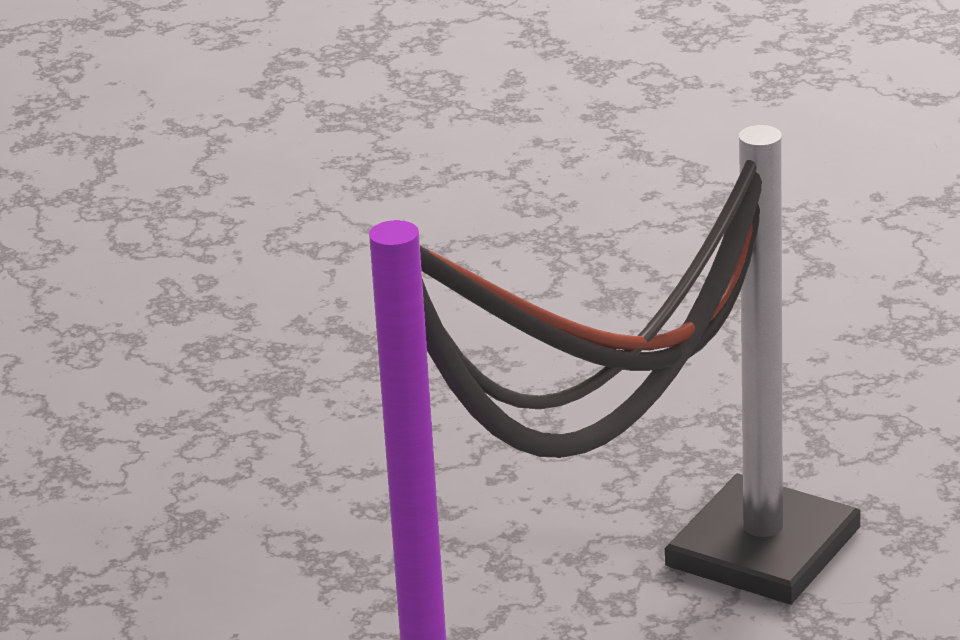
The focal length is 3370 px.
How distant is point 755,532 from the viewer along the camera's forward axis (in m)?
1.755

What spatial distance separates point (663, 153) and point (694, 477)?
1.223 ft

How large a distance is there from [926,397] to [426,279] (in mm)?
323

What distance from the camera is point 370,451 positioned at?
187.0cm

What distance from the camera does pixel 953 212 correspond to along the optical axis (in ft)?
6.784

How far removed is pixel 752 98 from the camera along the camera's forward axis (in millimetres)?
2210

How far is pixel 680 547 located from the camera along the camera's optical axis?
175.0 cm

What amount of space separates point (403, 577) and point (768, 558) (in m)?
0.347

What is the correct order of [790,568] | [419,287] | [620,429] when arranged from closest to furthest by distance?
1. [419,287]
2. [620,429]
3. [790,568]

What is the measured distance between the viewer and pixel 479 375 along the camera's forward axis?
4.756ft

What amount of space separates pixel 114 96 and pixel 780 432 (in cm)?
69.7

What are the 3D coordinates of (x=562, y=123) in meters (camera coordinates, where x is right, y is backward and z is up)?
(0.054, -2.194, 0.128)

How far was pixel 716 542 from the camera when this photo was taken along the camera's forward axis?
1.752 metres

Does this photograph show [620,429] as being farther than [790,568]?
No

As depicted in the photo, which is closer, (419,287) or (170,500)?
(419,287)

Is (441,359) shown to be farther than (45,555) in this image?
No

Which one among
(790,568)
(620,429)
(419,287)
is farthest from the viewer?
(790,568)

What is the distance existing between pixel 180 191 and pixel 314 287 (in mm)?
157

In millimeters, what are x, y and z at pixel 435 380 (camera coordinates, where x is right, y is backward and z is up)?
(-26, -1931, -35)

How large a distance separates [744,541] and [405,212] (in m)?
0.436

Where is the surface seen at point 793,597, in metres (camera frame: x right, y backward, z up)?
(0.161, -1.724, -0.142)

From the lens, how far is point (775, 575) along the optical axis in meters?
1.725

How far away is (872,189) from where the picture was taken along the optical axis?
6.882 ft
